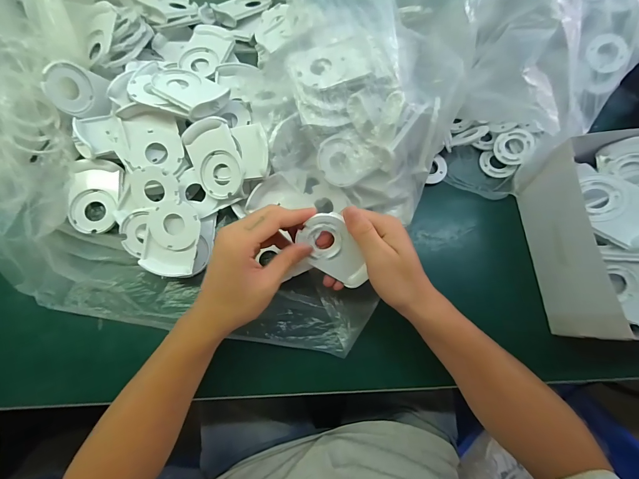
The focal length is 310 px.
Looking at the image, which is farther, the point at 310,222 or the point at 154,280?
the point at 154,280

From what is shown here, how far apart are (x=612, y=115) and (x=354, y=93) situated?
1.304 ft

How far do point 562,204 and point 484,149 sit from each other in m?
0.12

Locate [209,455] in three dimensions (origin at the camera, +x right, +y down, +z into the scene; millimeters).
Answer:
(-166, 327, 471)

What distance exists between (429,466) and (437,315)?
293 millimetres

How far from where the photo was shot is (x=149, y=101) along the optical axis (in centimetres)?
32.8

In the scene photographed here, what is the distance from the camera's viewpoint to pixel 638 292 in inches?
11.55

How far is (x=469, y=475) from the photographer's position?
86.2 cm

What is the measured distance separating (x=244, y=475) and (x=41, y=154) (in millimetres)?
475

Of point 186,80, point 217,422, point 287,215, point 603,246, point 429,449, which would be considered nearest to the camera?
point 287,215

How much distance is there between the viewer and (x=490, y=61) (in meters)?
0.34

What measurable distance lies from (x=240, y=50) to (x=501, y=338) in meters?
0.53

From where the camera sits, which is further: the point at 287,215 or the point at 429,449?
the point at 429,449

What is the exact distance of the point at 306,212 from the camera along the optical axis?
28.5 cm

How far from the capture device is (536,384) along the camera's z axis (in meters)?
0.29

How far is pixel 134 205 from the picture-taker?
1.149 feet

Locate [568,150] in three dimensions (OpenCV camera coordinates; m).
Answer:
(0.249, -0.089, 0.312)

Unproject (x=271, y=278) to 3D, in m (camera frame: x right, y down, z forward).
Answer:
(-0.042, 0.033, 0.269)

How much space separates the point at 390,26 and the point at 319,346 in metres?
0.34

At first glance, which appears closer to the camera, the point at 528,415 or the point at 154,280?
the point at 528,415

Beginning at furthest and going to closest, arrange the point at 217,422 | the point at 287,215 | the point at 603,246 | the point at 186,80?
1. the point at 217,422
2. the point at 186,80
3. the point at 603,246
4. the point at 287,215

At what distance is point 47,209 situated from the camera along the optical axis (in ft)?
1.14

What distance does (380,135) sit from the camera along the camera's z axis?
1.058ft
